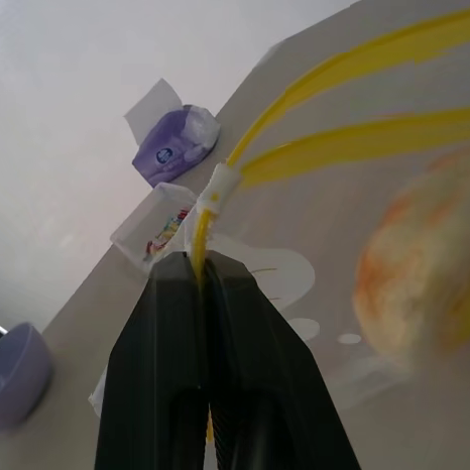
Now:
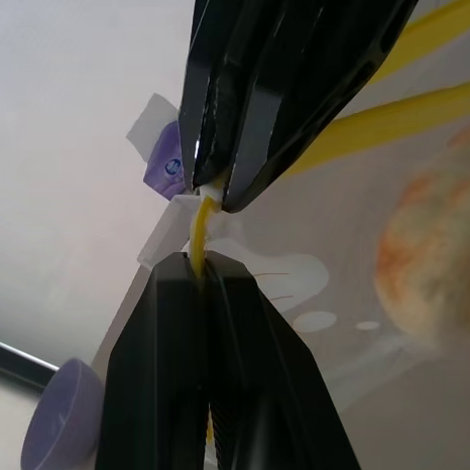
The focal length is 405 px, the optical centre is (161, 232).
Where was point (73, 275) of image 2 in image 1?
[41, 244]
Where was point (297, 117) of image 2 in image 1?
moved
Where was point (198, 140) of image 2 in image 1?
moved
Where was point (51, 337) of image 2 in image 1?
[6, 300]
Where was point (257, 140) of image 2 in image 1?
moved
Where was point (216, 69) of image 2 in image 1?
moved
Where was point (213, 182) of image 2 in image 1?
moved
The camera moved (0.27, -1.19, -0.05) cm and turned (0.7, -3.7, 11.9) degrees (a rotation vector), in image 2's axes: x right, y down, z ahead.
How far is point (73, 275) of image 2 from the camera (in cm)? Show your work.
In image 1: (41, 244)
Lens distortion: small
With the camera's turn undone = (41, 244) rotated by (-0.7, 3.7, -11.9) degrees = (74, 270)
Shift in y = 270 - 275 = -5 px, too small to triangulate
Estimated depth: about 86.3 cm
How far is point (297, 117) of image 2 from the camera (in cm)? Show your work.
In image 1: it moved, so can't triangulate
Estimated depth: about 6.9 cm
